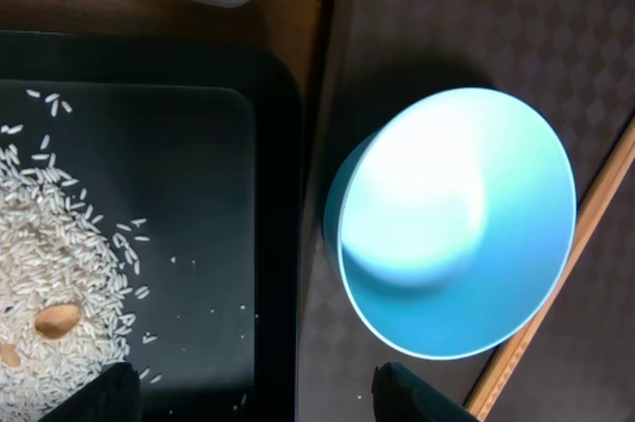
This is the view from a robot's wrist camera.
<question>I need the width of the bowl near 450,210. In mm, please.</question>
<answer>120 mm</answer>
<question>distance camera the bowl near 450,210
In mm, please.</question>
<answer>232 mm</answer>
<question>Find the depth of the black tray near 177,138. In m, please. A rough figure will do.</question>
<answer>0.19 m</answer>
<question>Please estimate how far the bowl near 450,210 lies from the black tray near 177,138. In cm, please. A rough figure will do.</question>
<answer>15 cm</answer>
